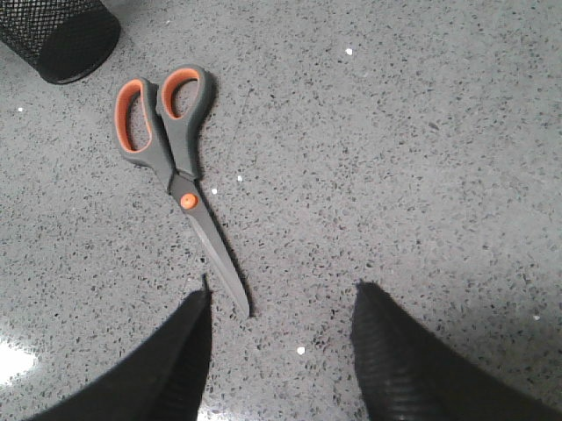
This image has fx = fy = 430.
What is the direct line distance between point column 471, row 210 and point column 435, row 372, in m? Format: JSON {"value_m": 0.162}
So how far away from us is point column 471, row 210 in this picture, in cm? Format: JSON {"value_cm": 21.7}
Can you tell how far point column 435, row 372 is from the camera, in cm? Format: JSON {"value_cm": 7.2}
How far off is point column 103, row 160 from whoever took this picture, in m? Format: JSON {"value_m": 0.311}
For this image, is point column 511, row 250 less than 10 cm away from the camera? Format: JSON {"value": false}
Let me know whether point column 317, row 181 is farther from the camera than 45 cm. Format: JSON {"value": false}
